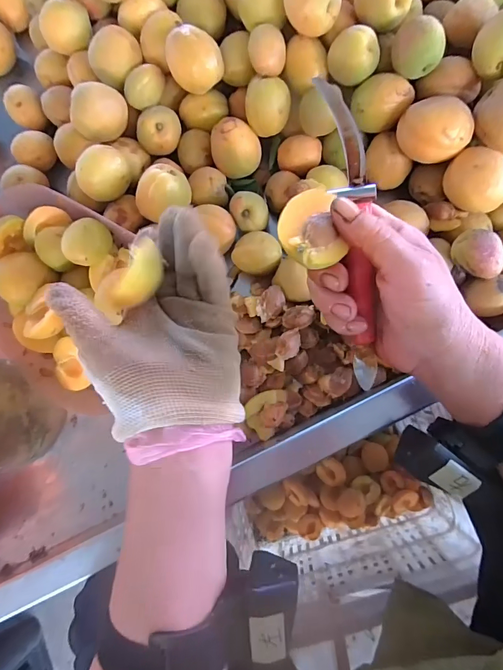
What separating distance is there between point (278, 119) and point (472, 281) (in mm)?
228

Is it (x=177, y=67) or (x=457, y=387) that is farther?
(x=177, y=67)

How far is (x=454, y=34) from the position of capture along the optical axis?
0.31 metres

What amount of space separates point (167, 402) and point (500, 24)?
1.170ft

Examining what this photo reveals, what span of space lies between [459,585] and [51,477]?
0.47 m

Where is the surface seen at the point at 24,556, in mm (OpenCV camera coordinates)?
(-217, 212, 358)

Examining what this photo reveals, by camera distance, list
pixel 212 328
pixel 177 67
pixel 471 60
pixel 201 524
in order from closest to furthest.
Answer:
pixel 201 524 → pixel 212 328 → pixel 471 60 → pixel 177 67

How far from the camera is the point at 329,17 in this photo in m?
0.31

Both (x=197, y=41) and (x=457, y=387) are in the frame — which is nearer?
(x=457, y=387)

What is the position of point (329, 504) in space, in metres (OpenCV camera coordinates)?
(0.134, 0.294, 0.646)

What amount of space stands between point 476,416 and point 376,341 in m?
0.07

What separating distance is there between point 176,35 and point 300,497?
2.135ft

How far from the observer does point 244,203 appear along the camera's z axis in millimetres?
346

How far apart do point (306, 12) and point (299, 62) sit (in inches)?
1.50

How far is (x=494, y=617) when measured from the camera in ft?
1.15

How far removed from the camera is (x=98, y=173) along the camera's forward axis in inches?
13.09

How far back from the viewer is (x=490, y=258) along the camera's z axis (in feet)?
0.97

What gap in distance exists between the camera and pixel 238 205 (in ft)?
1.13

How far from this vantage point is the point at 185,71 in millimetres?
331

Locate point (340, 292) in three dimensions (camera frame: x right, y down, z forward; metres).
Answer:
(0.057, -0.027, 0.239)

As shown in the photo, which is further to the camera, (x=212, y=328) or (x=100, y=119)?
(x=100, y=119)

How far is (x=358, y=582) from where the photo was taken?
502 millimetres

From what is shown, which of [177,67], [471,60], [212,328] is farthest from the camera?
[177,67]
